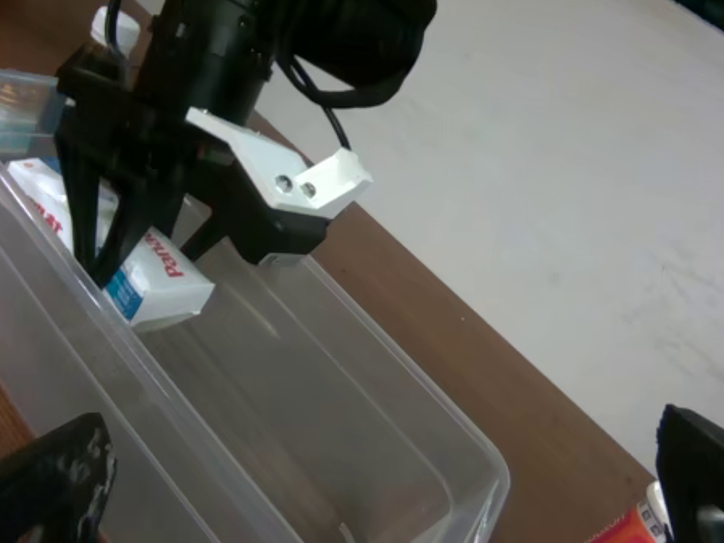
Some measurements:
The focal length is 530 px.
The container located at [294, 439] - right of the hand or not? No
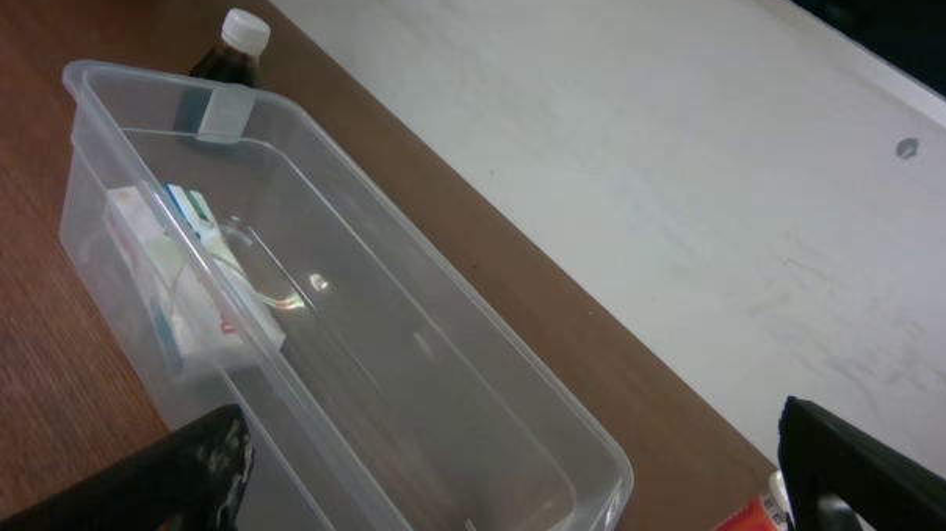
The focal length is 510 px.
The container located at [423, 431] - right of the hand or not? No
